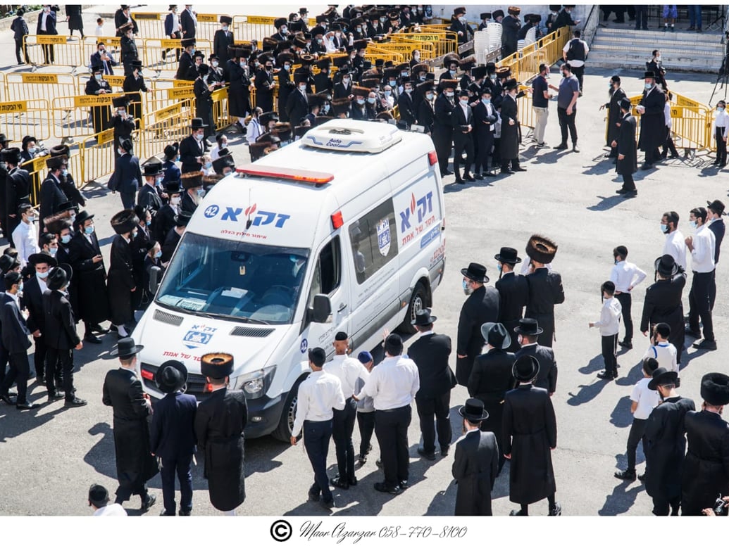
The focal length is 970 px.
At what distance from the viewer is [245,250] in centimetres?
1082

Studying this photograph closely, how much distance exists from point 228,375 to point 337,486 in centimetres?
183

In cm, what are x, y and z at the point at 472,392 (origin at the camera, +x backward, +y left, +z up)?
(-981, -110, -122)

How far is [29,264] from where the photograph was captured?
11.6 m

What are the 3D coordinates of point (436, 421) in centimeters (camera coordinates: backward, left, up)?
(-1086, -81, -168)

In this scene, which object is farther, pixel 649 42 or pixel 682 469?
pixel 649 42

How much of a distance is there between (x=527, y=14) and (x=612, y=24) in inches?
123

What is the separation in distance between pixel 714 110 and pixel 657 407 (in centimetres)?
1528

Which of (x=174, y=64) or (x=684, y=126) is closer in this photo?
(x=684, y=126)

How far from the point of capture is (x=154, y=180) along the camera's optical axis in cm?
1454

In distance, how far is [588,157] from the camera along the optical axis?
21.6 meters

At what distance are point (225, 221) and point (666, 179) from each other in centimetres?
1201

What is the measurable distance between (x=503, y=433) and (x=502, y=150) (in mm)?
12132

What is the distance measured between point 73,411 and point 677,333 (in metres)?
7.29

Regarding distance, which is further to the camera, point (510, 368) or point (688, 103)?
point (688, 103)

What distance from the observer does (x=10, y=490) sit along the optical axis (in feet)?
32.0

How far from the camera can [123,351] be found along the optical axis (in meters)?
9.15

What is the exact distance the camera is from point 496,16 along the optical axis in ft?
106

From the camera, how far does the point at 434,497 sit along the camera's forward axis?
9.61m

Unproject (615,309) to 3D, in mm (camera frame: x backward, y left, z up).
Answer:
(-11678, -3052, -449)

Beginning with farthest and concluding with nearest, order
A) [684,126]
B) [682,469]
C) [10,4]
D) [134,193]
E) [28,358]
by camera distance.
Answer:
[10,4] > [684,126] > [134,193] > [28,358] > [682,469]

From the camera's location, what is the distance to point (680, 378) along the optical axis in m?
12.1

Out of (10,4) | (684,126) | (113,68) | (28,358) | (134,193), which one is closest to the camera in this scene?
(28,358)
